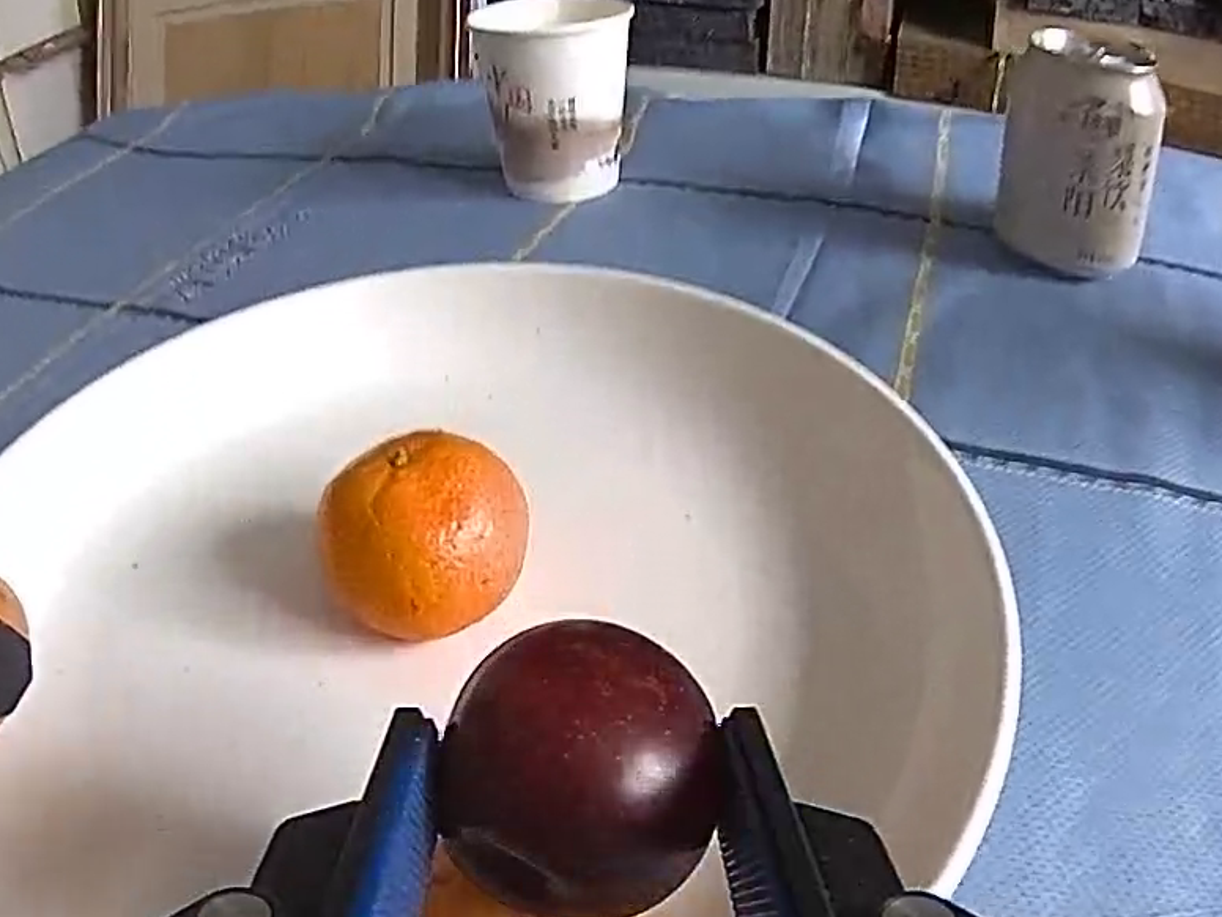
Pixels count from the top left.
Which wording, farther from or closer to, turns 'the large orange at 429,516 is ___ the lens than the paper cup at 551,52' into a correct statement?
A: farther from
B: closer to

B

Which of the paper cup at 551,52 or the large orange at 429,516 leaves more empty space between itself and the top of the image?
A: the paper cup
B: the large orange

B

